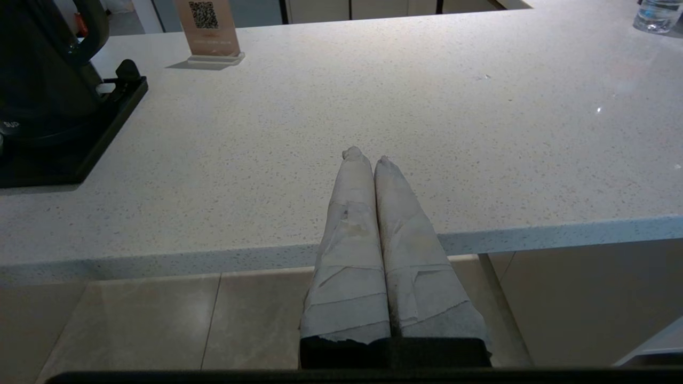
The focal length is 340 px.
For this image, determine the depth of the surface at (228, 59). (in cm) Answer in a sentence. The distance from the camera to the surface at (228, 59) is 62.0 centimeters.
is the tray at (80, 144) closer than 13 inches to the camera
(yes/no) No.
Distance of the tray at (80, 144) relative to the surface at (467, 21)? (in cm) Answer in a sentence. distance from the surface at (467, 21) to the tray at (80, 144) is roughly 70.9 centimeters
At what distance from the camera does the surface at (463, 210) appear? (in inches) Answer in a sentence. From where the picture was taken, the surface at (463, 210) is about 13.4 inches away.
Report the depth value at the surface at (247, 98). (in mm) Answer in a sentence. The distance from the camera to the surface at (247, 98) is 519 millimeters.
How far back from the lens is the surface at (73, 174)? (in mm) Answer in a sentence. Seen from the camera, the surface at (73, 174) lies at a depth of 393 millimeters.
